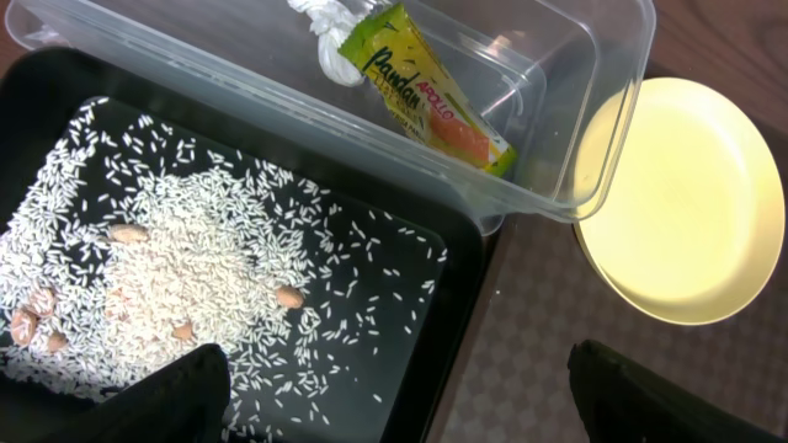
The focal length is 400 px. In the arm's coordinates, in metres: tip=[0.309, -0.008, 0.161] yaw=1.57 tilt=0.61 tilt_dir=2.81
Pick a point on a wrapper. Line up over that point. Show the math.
Wrapper: at (424, 85)
Where the gripper would land: (336, 303)
Gap right in the picture ≈ 0.048 m
Gap up in the picture ≈ 0.136 m
Picture right, in the arm's axes = (cos(yaw), sin(yaw)) = (cos(1.57), sin(1.57)) = (0.001, 1.000)
Picture up, in the arm's axes = (-sin(yaw), cos(yaw)) = (-1.000, 0.001)
Move = gap right × picture right + gap up × picture up = 0.048 × (0.001, 1.000) + 0.136 × (-1.000, 0.001) = (-0.136, 0.048) m
Goal = tip + move = (0.309, -0.008) + (-0.136, 0.048) = (0.173, 0.040) m
Length of the move = √((-0.136)² + 0.048²) = 0.144 m
Lined up already (within 0.02 m)? 0.144 ≥ 0.02, so no
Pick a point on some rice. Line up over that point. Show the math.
Rice: at (234, 271)
Where the gripper would land: (336, 303)
Gap right in the picture ≈ -0.064 m
Gap up in the picture ≈ 0.020 m
Picture right, in the arm's axes = (cos(yaw), sin(yaw)) = (cos(1.57), sin(1.57)) = (0.001, 1.000)
Picture up, in the arm's axes = (-sin(yaw), cos(yaw)) = (-1.000, 0.001)
Move = gap right × picture right + gap up × picture up = -0.064 × (0.001, 1.000) + 0.020 × (-1.000, 0.001) = (-0.020, -0.064) m
Goal = tip + move = (0.309, -0.008) + (-0.020, -0.064) = (0.289, -0.072) m
Length of the move = √((-0.020)² + (-0.064)²) = 0.067 m
Lined up already (within 0.02 m)? 0.067 ≥ 0.02, so no
